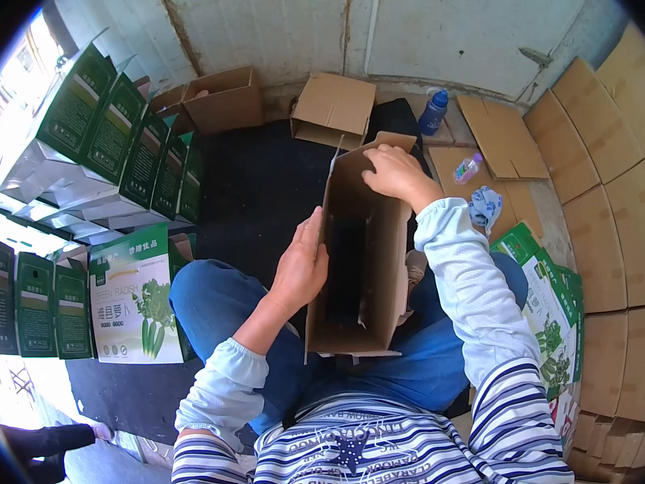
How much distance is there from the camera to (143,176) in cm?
49.8

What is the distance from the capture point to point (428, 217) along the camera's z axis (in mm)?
277

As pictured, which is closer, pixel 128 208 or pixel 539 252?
pixel 128 208

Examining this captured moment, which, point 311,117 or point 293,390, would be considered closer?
point 293,390

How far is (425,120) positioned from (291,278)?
0.818 meters

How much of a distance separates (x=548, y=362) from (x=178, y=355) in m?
1.116

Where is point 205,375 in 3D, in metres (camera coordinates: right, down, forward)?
(-0.155, 0.172, 0.265)

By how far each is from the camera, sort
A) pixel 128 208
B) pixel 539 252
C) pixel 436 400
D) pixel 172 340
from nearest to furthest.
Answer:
pixel 436 400
pixel 172 340
pixel 128 208
pixel 539 252

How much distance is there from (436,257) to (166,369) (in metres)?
0.926

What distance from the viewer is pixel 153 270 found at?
496mm

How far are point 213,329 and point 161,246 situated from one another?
328 mm

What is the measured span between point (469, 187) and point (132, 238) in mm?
1118

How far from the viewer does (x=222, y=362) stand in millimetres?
267

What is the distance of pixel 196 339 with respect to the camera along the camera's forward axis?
308 millimetres

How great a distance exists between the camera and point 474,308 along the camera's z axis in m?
0.237

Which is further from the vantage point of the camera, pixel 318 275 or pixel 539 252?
pixel 539 252

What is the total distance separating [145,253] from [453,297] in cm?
64.8

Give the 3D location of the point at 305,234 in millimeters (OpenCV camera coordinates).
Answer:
(-23, -10, 343)

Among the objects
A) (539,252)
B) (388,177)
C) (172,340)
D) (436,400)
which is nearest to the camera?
(388,177)

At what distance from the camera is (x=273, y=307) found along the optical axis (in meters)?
0.310

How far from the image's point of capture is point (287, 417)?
0.329m

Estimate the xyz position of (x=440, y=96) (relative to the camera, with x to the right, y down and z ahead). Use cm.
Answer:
(39.5, -50.3, 67.0)

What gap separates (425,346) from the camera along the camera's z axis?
382mm
